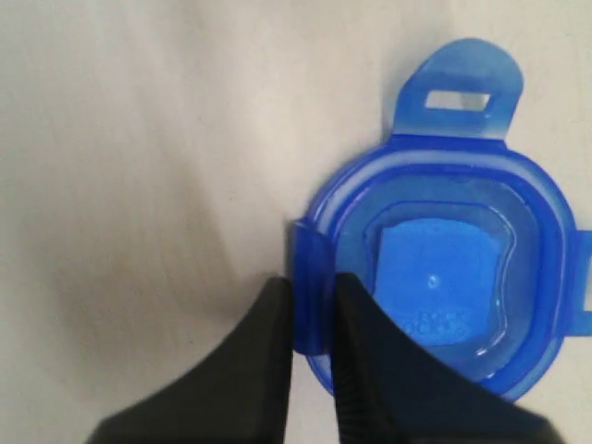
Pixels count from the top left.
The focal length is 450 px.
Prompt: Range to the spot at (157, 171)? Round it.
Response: 12 cm

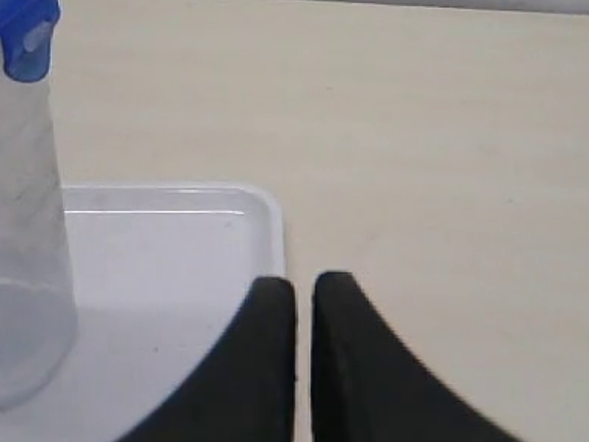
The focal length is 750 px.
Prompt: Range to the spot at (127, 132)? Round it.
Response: 49 cm

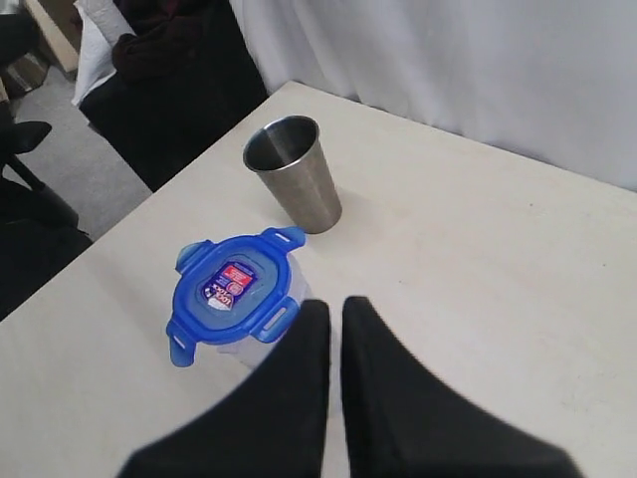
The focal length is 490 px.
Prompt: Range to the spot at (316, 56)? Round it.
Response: 74 cm

